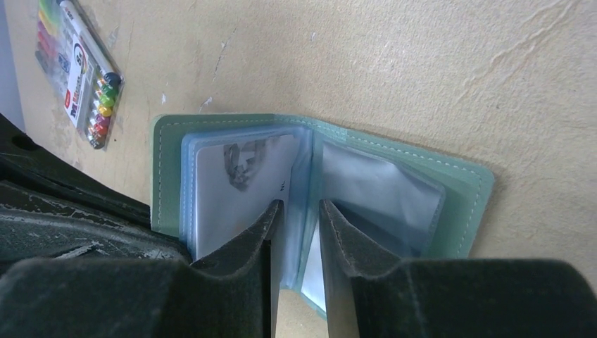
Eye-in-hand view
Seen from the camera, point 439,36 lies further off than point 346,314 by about 36 millimetres.
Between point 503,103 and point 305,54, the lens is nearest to point 503,103.
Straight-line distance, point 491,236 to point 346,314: 72 millimetres.
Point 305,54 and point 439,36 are 59 millimetres apart.
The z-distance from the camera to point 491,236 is 112 millimetres.
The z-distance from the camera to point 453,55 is 107 millimetres.
